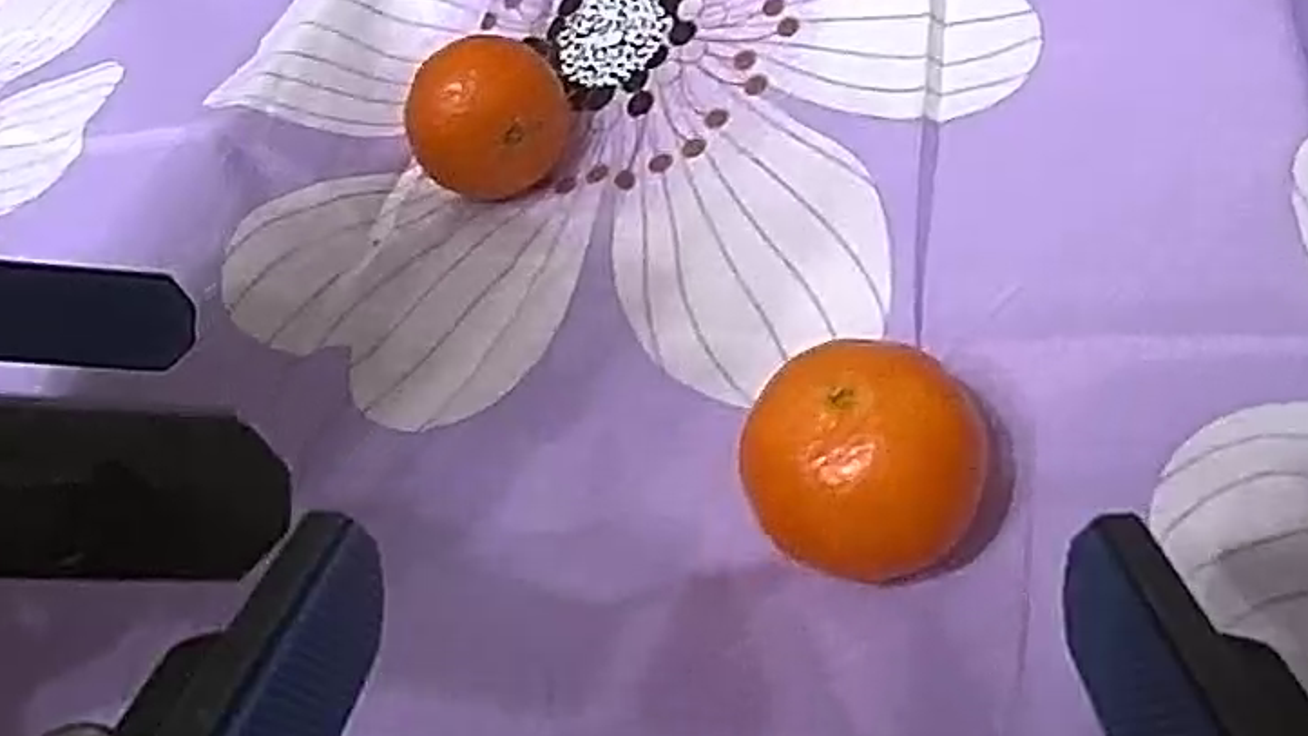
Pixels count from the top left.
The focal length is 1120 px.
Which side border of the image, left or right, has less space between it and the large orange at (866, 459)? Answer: right
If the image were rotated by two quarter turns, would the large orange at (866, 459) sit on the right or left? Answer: left
